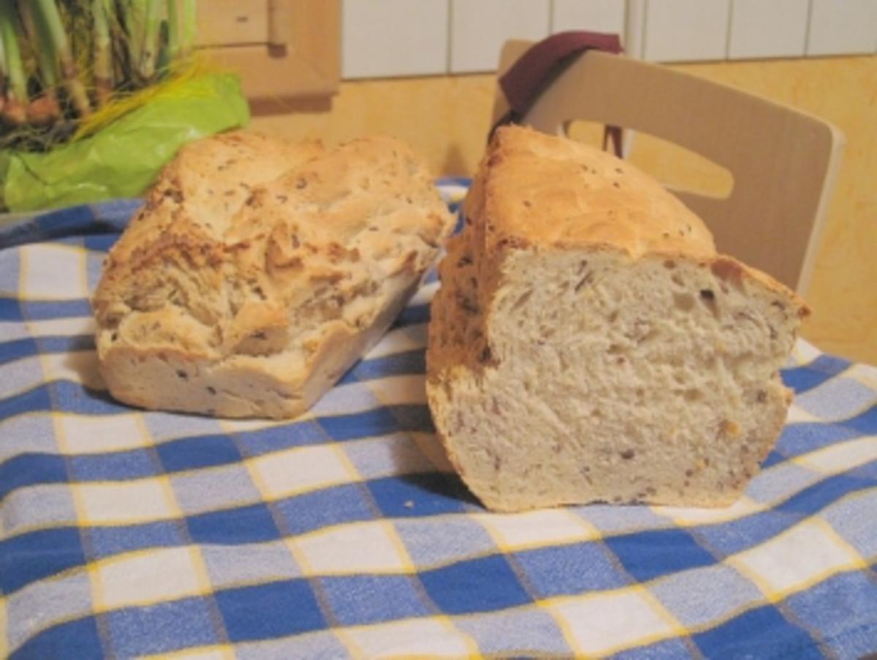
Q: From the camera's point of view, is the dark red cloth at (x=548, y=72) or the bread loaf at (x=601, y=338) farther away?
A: dark red cloth
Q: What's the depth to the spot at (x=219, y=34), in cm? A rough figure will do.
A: 93
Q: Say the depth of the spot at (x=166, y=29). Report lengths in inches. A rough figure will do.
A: 34
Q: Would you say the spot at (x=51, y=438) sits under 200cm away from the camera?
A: yes
